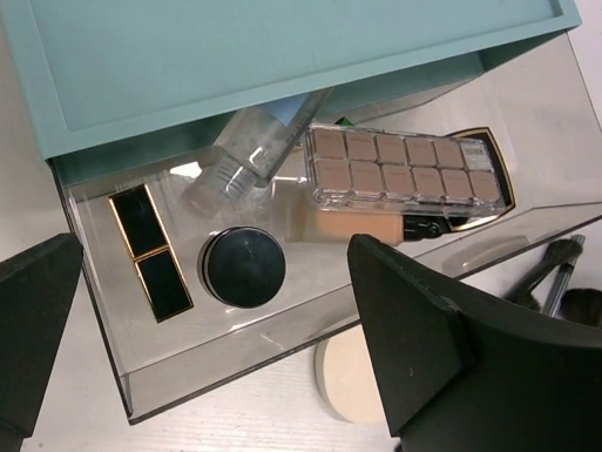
To grab the black round compact from the side while staying clear of the palette, approach from its right or left side, camera's view? Left
If one sentence says the palette is not left of centre and another says the palette is not right of centre, which sentence is correct, the second or the first? The first
